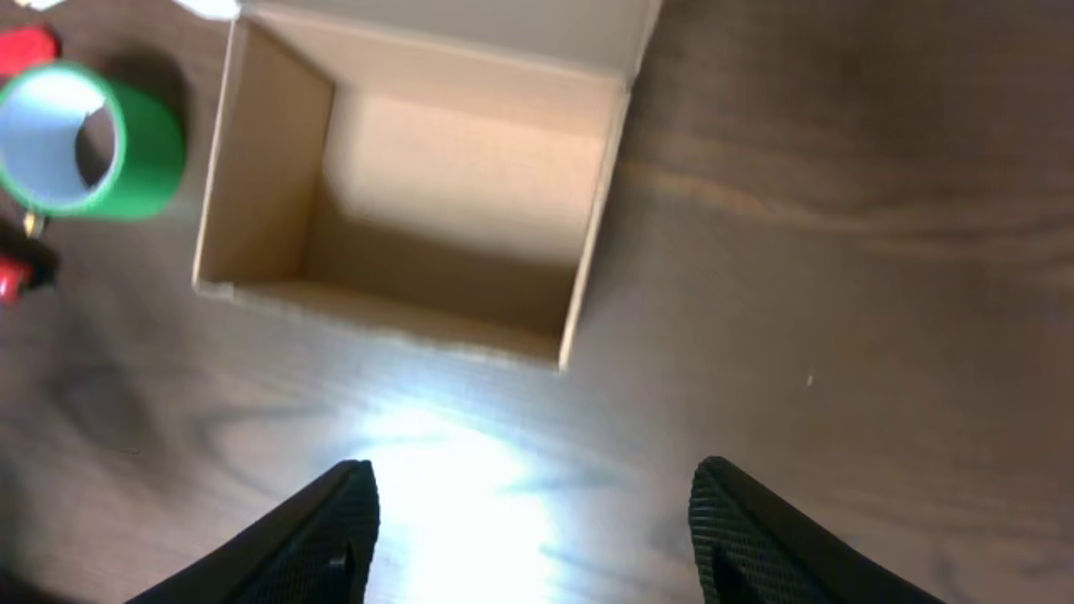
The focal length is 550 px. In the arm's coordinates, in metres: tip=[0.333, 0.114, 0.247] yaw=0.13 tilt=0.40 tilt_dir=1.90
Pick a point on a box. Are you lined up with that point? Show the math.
Box: pixel (415, 141)
Spot straight below the gripper: (562, 361)
Error right in the picture ~ -0.100 m
Error up in the picture ~ 0.128 m
Picture right, in the arm's axes = (cos(yaw), sin(yaw)) = (cos(0.13), sin(0.13)) = (0.992, 0.130)
Picture up, in the arm's axes = (-sin(yaw), cos(yaw)) = (-0.130, 0.992)
Move = error right * picture right + error up * picture up = -0.100 * (0.992, 0.130) + 0.128 * (-0.130, 0.992) = (-0.116, 0.114) m
New position = tip + move = (0.333, 0.114) + (-0.116, 0.114) = (0.217, 0.228) m
Length of the move = sqrt((-0.116)**2 + 0.114**2) = 0.163 m
Lined up (within 0.02 m)? 0.163 >= 0.02, so no
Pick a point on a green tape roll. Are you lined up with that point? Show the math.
Green tape roll: pixel (57, 93)
Spot straight below the gripper: (562, 361)
Error right in the picture ~ -0.321 m
Error up in the picture ~ 0.156 m
Picture right, in the arm's axes = (cos(yaw), sin(yaw)) = (cos(0.13), sin(0.13)) = (0.992, 0.130)
Picture up, in the arm's axes = (-sin(yaw), cos(yaw)) = (-0.130, 0.992)
Move = error right * picture right + error up * picture up = -0.321 * (0.992, 0.130) + 0.156 * (-0.130, 0.992) = (-0.339, 0.113) m
New position = tip + move = (0.333, 0.114) + (-0.339, 0.113) = (-0.006, 0.227) m
Length of the move = sqrt((-0.339)**2 + 0.113**2) = 0.357 m
Lined up (within 0.02 m)? 0.357 >= 0.02, so no
